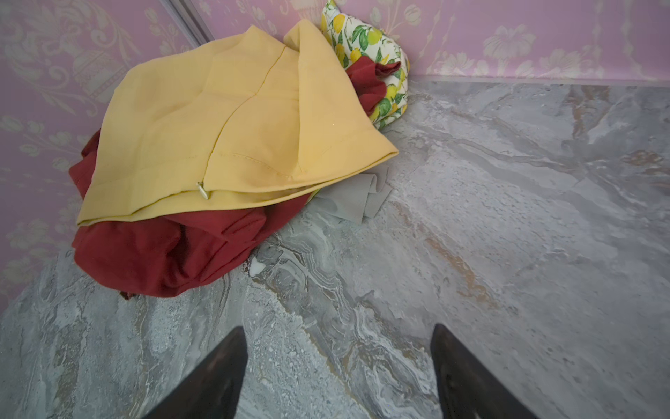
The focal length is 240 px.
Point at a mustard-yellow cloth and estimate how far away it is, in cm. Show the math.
Location: (222, 115)
Opposite edges: (94, 172), (351, 85)
Span in the image = sqrt((351 - 94)^2 + (172 - 85)^2) = 271 px
Physical span ≈ 29.4 cm
Depth = focal length * physical span / span in the image = 240 * 29.4 / 271 = 26.0 cm
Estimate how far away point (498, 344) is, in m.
0.17
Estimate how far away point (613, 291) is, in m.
0.16
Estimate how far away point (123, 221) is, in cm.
23.3
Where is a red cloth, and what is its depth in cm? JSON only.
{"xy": [159, 256], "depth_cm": 23.9}
